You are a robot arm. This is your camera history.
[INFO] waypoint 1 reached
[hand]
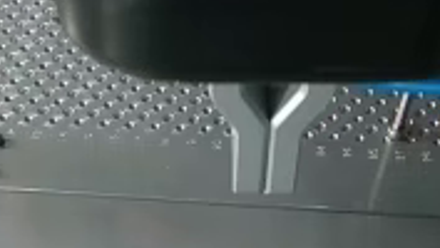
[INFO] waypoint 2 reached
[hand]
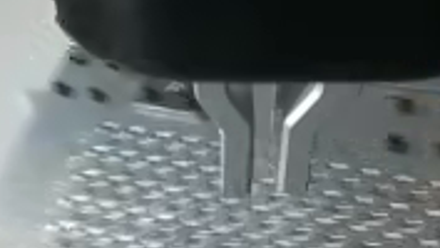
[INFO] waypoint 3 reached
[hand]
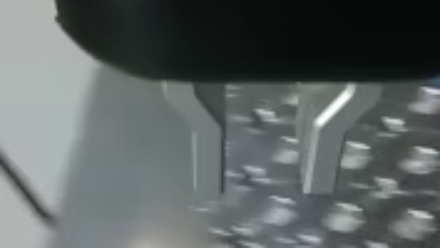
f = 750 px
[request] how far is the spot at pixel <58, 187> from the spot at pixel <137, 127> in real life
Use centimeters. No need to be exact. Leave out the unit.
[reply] 3
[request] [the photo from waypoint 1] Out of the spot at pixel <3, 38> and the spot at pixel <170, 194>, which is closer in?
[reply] spot at pixel <170, 194>
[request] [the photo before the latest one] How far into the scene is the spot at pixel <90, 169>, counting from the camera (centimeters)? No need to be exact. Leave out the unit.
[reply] 50
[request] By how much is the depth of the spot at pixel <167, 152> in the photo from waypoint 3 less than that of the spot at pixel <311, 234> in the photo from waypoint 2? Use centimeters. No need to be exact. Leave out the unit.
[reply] 20
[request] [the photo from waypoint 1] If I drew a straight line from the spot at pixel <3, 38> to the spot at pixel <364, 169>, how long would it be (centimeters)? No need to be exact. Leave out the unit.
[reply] 33
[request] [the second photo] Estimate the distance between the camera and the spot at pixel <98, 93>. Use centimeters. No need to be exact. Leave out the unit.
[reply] 54
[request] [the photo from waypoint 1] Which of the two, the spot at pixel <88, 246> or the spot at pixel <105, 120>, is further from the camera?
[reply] spot at pixel <105, 120>
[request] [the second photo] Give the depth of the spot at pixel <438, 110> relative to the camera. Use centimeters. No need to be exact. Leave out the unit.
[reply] 48
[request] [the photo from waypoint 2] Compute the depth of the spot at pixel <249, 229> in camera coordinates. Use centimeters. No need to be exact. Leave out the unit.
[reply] 45
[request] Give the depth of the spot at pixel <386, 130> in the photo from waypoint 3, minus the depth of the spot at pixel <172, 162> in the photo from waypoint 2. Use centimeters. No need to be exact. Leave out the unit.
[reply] -26
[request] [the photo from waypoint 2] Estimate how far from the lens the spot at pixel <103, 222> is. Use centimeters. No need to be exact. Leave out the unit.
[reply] 48
